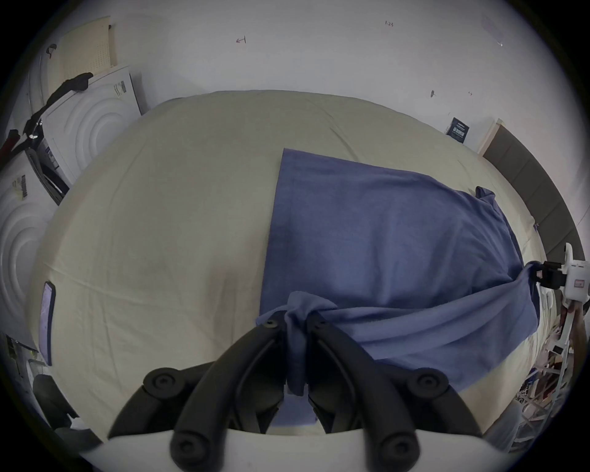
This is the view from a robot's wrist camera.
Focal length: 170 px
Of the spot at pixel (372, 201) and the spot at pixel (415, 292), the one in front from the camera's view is the spot at pixel (415, 292).
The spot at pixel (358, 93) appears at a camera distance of 63 centimetres.
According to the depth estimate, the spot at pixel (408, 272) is 16 centimetres from the camera.
